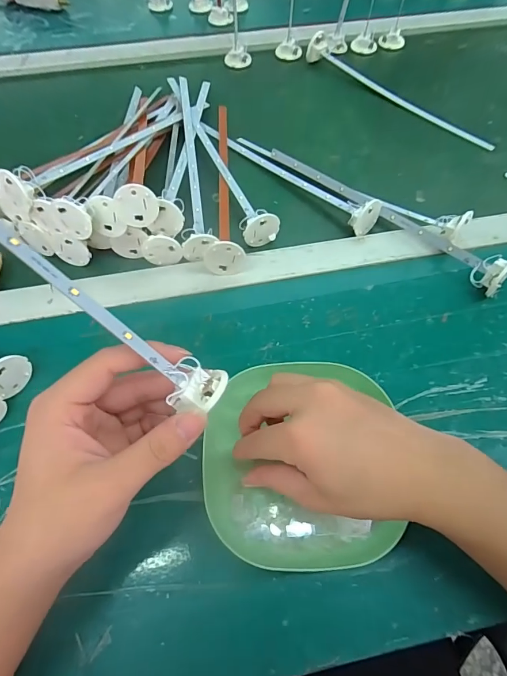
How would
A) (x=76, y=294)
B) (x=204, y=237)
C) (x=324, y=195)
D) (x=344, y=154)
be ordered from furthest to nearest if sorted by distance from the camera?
(x=344, y=154)
(x=324, y=195)
(x=204, y=237)
(x=76, y=294)

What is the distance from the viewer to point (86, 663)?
242mm

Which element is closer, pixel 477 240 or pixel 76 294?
pixel 76 294

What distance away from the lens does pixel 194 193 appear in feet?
1.419

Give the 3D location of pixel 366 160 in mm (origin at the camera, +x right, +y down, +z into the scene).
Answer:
(139, -218, 500)

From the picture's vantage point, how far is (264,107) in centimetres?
54.7

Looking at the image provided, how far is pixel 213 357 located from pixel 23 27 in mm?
678

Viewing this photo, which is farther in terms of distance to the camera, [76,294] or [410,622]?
[410,622]

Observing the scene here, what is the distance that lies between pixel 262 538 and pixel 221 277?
0.770ft

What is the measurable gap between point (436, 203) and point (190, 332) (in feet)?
1.051

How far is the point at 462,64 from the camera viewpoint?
24.48 inches

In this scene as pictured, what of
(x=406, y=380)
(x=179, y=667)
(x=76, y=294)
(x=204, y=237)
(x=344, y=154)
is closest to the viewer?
(x=76, y=294)

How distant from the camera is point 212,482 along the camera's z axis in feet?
0.942

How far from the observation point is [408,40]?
25.30 inches

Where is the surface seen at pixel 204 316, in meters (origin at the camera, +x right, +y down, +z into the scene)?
(-0.045, -0.019, 0.367)

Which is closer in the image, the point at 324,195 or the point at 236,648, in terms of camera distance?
the point at 236,648

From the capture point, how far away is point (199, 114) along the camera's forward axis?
513 millimetres

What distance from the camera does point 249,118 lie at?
536 millimetres

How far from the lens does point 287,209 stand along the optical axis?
17.77 inches

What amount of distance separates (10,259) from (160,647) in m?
0.373

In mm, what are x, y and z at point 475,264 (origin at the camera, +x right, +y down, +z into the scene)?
(210, -69, 379)

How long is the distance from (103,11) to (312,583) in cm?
86.3

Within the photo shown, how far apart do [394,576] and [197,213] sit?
0.365m
